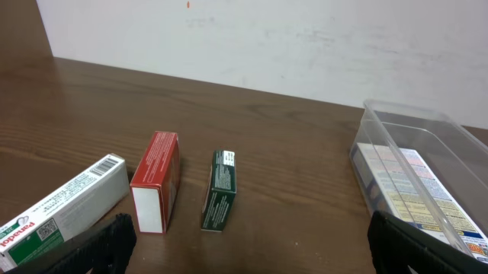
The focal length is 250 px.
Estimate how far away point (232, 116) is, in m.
0.489
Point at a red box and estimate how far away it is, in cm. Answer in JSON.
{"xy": [155, 183], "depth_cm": 22.2}
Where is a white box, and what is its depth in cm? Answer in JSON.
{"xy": [66, 212], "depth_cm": 21.9}
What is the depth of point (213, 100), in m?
0.535
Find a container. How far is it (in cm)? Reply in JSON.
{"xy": [419, 158], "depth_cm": 38.4}
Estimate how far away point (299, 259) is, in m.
0.257
